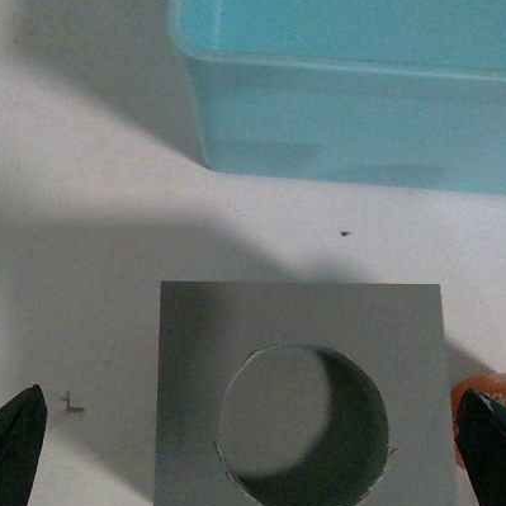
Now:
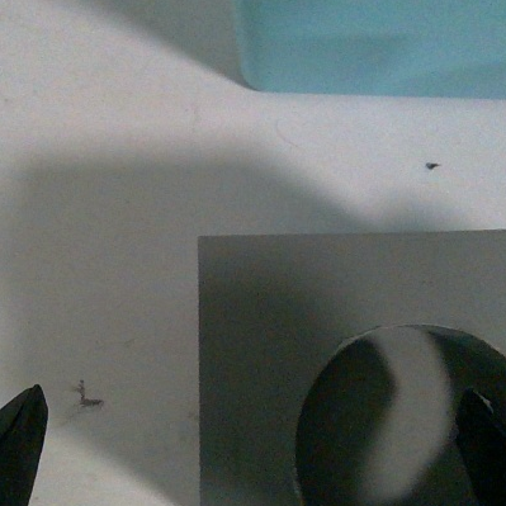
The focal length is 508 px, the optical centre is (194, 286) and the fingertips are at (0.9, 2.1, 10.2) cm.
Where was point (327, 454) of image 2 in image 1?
[244, 433]
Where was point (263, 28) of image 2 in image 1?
[213, 132]
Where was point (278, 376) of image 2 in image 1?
[210, 376]
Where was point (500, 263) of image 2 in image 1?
[361, 305]
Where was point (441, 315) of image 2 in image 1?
[321, 338]
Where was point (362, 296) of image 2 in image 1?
[270, 324]
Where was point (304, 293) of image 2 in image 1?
[233, 321]
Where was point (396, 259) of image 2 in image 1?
[293, 300]
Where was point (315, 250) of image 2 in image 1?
[241, 293]
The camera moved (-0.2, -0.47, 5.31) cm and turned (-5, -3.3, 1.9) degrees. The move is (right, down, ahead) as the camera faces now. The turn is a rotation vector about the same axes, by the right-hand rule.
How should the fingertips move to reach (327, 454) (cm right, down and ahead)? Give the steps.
Match in image 1: (244, 433)
Lens distortion: small
Without the rotation = (244, 433) rotated by (5, 3.3, -1.9) degrees = (276, 385)
Parallax in y = 385 - 454 = -69 px
Pixels from centre = 385 - 286 = 99 px
Depth = (focal length · move down - pixels from centre · move ahead) / parallax = (508 · (-0.47) - 99 · 5.31) / (-69) = (-238.76 - 525.69) / (-69) = -764.45 / (-69) = 11.1 cm
Right of the camera = (x - centre x) · depth / focal length = (327 - 194) · 11.1 / 508 = 2.9 cm
Down from the camera = (y - centre y) · depth / focal length = (454 - 286) · 11.1 / 508 = 3.7 cm
Offset = (right, down, depth) - fingertips = (2.9, 3.7, 11.1) - (0.9, 2.1, 10.2) = (2.0, 1.6, 0.9) cm
Between the fingers? maybe
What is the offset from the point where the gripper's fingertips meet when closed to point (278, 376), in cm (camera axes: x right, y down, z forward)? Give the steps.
Match in image 1: (210, 376)
Lens distortion: small
Without the rotation = (210, 376) rotated by (5, 3.3, -1.9) degrees = (241, 330)
Parallax in y = 330 - 376 = -46 px
Pixels from centre = 330 - 286 = 44 px
Depth = (focal length · move down - pixels from centre · move ahead) / parallax = (508 · (-0.47) - 44 · 5.31) / (-46) = (-238.76 - 233.64) / (-46) = -472.4 / (-46) = 10.3 cm
Right of the camera = (x - centre x) · depth / focal length = (278 - 194) · 10.3 / 508 = 1.7 cm
Down from the camera = (y - centre y) · depth / focal length = (376 - 286) · 10.3 / 508 = 1.8 cm
Offset = (right, down, depth) - fingertips = (1.7, 1.8, 10.3) - (0.9, 2.1, 10.2) = (0.8, -0.3, 0.1) cm
Between the fingers? yes
